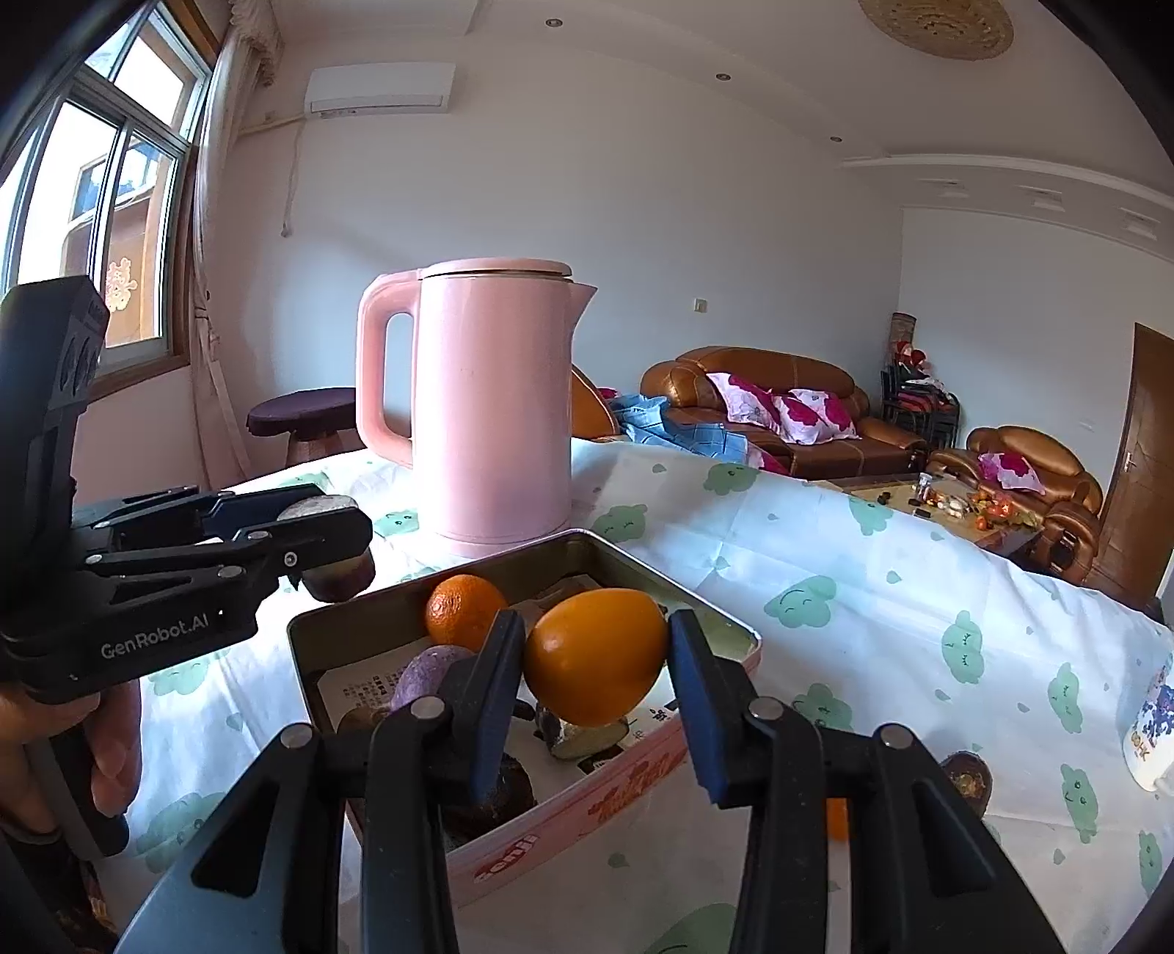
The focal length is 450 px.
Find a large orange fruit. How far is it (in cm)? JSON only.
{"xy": [596, 654], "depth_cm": 10.5}
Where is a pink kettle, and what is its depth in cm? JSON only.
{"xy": [486, 452], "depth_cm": 32.4}
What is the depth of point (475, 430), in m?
0.32
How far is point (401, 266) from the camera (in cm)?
195.1
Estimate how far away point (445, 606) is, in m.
0.22
